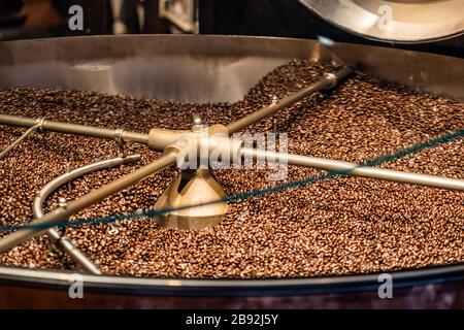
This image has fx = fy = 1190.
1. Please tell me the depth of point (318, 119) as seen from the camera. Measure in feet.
Approx. 8.5 ft
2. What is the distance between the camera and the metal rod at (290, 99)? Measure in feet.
Approx. 8.2 ft
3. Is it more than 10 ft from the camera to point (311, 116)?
No
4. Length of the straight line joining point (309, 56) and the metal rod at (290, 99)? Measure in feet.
Approx. 1.2 ft
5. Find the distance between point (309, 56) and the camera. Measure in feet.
Approx. 9.3 ft
